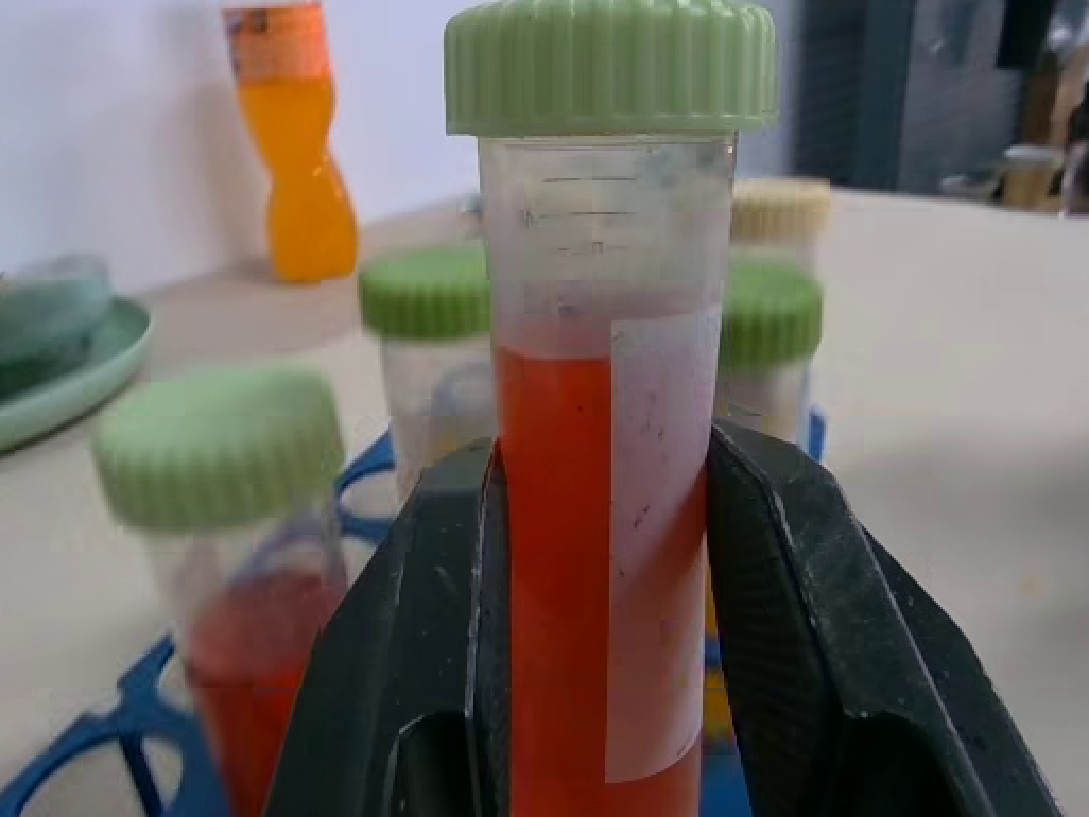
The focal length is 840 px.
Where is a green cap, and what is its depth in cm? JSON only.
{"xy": [640, 62], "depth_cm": 7.4}
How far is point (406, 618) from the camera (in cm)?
6.5
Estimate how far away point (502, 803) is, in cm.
6.4
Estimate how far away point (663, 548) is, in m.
0.090
